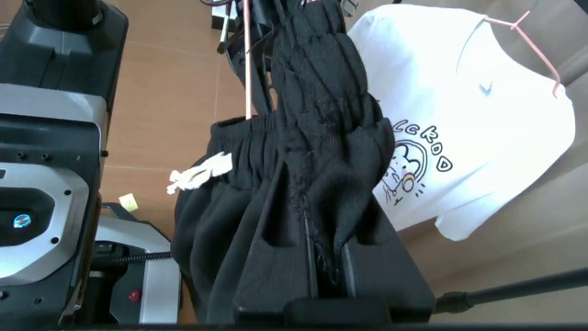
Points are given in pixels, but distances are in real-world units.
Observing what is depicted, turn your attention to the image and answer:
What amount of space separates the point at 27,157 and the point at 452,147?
0.712 metres

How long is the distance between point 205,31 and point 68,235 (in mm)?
1784

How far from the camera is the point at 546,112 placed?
477 mm

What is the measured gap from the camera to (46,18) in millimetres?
458

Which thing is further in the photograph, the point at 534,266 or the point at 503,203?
the point at 534,266

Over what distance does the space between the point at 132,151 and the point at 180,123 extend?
26.2 centimetres

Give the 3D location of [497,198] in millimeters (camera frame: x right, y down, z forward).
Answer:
(412, 70, 597)

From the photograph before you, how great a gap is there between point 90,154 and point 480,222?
0.747 metres

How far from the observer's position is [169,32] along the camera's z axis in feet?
5.734

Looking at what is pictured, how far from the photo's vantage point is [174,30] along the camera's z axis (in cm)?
177.2

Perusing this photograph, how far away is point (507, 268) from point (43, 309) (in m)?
1.022

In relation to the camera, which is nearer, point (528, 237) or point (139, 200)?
point (528, 237)

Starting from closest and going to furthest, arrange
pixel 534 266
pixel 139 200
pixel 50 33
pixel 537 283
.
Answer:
pixel 537 283
pixel 50 33
pixel 534 266
pixel 139 200

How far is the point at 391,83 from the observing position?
60.1cm

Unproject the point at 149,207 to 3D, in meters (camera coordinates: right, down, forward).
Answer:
(-0.601, 0.182, 1.238)

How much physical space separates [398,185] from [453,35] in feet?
1.229

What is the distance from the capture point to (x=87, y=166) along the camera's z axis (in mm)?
424

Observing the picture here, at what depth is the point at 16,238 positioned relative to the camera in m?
0.352

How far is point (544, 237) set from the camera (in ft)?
2.475

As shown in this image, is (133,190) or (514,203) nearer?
(514,203)

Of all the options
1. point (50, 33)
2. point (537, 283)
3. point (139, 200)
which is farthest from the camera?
point (139, 200)

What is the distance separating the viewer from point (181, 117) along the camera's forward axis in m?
1.503

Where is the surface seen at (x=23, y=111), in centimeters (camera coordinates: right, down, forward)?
(-36.7, -7.0, 39.9)
